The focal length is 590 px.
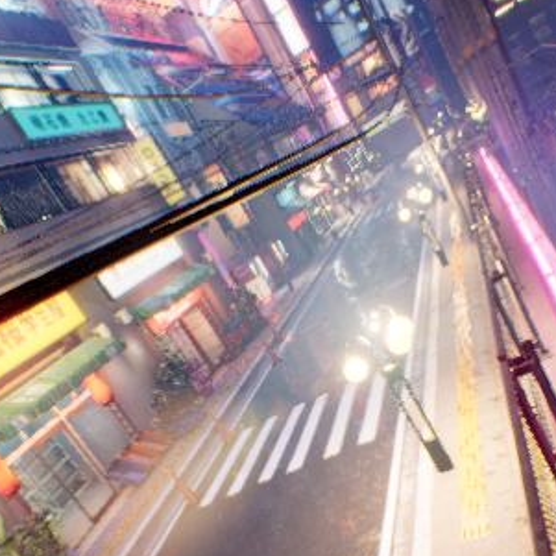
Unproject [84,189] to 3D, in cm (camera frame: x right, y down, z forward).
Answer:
(-627, -263, 2056)

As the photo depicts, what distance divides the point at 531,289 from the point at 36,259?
40.0 feet

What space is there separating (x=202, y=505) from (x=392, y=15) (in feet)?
243

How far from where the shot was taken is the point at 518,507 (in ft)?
20.0

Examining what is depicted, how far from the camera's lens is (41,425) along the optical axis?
16979 millimetres

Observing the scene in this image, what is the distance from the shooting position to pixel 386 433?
10.00 meters

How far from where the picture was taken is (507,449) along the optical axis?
23.7 feet

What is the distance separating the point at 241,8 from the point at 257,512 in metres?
50.9

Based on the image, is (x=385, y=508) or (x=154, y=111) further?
(x=154, y=111)

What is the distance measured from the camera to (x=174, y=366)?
17874 millimetres

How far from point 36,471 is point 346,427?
9.86 m

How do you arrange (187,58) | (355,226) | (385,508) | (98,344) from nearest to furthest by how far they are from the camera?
(385,508) < (98,344) < (355,226) < (187,58)

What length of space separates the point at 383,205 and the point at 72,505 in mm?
30727

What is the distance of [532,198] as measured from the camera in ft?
102

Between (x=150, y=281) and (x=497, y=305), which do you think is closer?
(x=497, y=305)

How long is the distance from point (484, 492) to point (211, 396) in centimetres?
1281

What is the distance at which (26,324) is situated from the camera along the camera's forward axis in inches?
575

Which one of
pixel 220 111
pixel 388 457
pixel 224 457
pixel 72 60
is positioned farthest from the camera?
pixel 220 111

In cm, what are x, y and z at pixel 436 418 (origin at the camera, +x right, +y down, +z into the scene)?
(254, 226, 906)

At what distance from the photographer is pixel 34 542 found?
1098 centimetres

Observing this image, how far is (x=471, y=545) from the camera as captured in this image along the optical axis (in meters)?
5.91

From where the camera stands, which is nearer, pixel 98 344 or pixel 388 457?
pixel 388 457

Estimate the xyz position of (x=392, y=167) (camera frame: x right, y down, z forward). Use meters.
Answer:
(13.20, -11.80, 70.88)
